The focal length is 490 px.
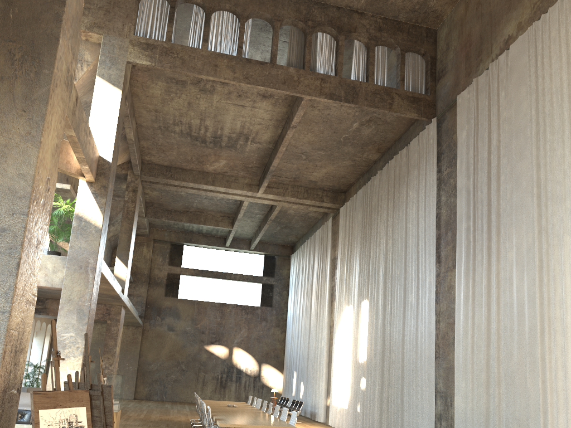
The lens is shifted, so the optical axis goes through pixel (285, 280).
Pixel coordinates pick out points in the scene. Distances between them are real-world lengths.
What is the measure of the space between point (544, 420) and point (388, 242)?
26.1 feet

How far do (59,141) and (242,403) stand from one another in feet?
43.5

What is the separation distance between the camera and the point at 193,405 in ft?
81.6

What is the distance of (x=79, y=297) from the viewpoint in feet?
34.1

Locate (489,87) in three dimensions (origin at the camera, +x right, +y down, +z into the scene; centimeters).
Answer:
(438, -414, 1053)

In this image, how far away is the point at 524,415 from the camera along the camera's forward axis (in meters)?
8.42

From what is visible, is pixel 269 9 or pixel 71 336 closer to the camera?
pixel 71 336

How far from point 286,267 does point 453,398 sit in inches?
743

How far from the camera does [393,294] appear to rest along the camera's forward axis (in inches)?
555

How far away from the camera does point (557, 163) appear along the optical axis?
833 centimetres

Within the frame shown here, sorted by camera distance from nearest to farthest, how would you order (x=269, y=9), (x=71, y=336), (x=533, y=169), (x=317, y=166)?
(x=533, y=169) → (x=71, y=336) → (x=269, y=9) → (x=317, y=166)

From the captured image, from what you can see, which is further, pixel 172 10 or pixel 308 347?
pixel 308 347

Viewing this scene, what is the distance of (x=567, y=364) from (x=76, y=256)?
950 cm

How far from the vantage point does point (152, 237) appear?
27.3 m

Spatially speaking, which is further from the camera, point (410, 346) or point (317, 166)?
point (317, 166)

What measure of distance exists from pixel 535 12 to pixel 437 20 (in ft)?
14.0

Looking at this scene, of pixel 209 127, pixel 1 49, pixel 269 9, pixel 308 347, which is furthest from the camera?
pixel 308 347

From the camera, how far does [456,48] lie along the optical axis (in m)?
12.5

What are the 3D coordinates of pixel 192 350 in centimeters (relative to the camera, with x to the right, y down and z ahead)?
(-516, 390, 2705)

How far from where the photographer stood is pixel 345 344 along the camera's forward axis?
17.6 meters

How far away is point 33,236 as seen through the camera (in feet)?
13.5

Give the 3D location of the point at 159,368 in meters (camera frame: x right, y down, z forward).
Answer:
(-6.83, 4.79, 26.52)

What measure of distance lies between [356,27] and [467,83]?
3.45 m
